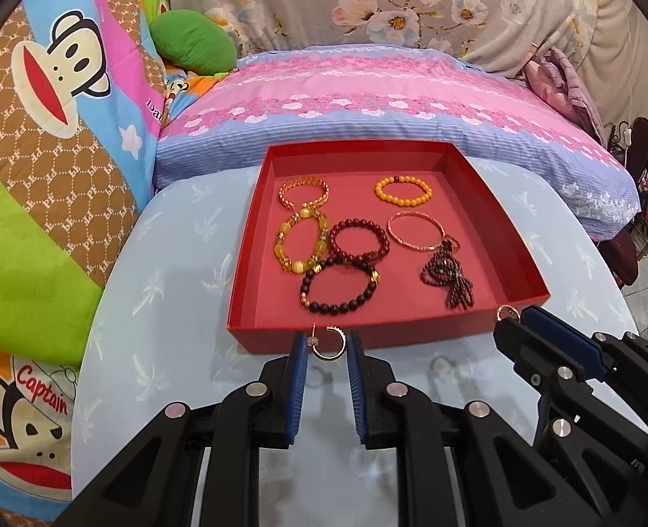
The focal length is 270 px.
Q: Report the depth value at the point at 447,323.
A) 50.4 inches B) 6.6 inches C) 25.6 inches D) 13.1 inches
A: B) 6.6 inches
Q: Camera distance of the point at 353,155?
A) 26.1 inches B) 12.8 inches
A: B) 12.8 inches
Q: depth check: the point at 328,89 vs the point at 100,204, which is farther
A) the point at 100,204 B) the point at 328,89
A: B) the point at 328,89
Q: What's farther from the viewpoint: the point at 175,379 or the point at 147,70?
A) the point at 147,70 B) the point at 175,379
A: A) the point at 147,70
Q: Has the point at 468,144 got more than 10 inches of space between it and the camera?
A) No B) Yes
A: B) Yes
Q: In the actual world, the point at 175,379 is how far from the point at 147,70?
A) 24.2 inches B) 49.2 inches
A: A) 24.2 inches
Q: Length of the straight line joining the point at 353,155 and the point at 328,89?
A) 11.4 inches B) 20.3 inches C) 36.3 inches
A: A) 11.4 inches
Q: Give the 3D distance separating the point at 468,144 and the point at 100,204.
A) 15.0 inches B) 22.2 inches
A: B) 22.2 inches
